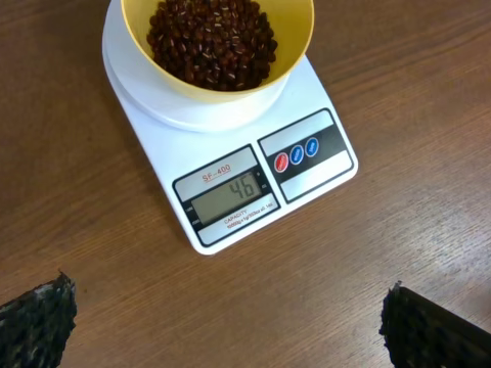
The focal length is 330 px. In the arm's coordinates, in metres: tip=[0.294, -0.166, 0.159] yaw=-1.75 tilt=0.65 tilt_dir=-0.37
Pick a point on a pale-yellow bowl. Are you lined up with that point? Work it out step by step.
Pale-yellow bowl: at (289, 52)
Spot straight below the gripper: (203, 264)
Offset right in the image ≈ 0.053 m
Offset up in the image ≈ 0.146 m
Image right, in the arm's axes = (cos(yaw), sin(yaw)) = (cos(-1.75), sin(-1.75)) = (-0.178, -0.984)
Image up, in the arm's axes = (-sin(yaw), cos(yaw)) = (0.984, -0.178)
Move = offset right × image right + offset up × image up = 0.053 × (-0.178, -0.984) + 0.146 × (0.984, -0.178) = (0.134, -0.078) m
New position = tip + move = (0.294, -0.166) + (0.134, -0.078) = (0.428, -0.244) m
Distance to move = √(0.134² + (-0.078)²) = 0.155 m
Lined up (within 0.02 m)? 0.155 ≥ 0.02, so no
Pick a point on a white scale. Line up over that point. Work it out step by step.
White scale: at (251, 154)
Spot straight below the gripper: (203, 264)
Offset right in the image ≈ 0.034 m
Offset up in the image ≈ 0.085 m
Image right, in the arm's axes = (cos(yaw), sin(yaw)) = (cos(-1.75), sin(-1.75)) = (-0.178, -0.984)
Image up, in the arm's axes = (-sin(yaw), cos(yaw)) = (0.984, -0.178)
Move = offset right × image right + offset up × image up = 0.034 × (-0.178, -0.984) + 0.085 × (0.984, -0.178) = (0.078, -0.049) m
New position = tip + move = (0.294, -0.166) + (0.078, -0.049) = (0.372, -0.215) m
Distance to move = √(0.078² + (-0.049)²) = 0.092 m
Already lined up (within 0.02 m)? 0.092 ≥ 0.02, so no
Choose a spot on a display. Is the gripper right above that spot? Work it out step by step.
Display: at (239, 190)
Spot straight below the gripper: (203, 264)
Offset right in the image ≈ 0.026 m
Offset up in the image ≈ 0.057 m
Image right, in the arm's axes = (cos(yaw), sin(yaw)) = (cos(-1.75), sin(-1.75)) = (-0.178, -0.984)
Image up, in the arm's axes = (-sin(yaw), cos(yaw)) = (0.984, -0.178)
Move = offset right × image right + offset up × image up = 0.026 × (-0.178, -0.984) + 0.057 × (0.984, -0.178) = (0.051, -0.036) m
New position = tip + move = (0.294, -0.166) + (0.051, -0.036) = (0.345, -0.202) m
Distance to move = √(0.051² + (-0.036)²) = 0.062 m
Lined up (within 0.02 m)? 0.062 ≥ 0.02, so no
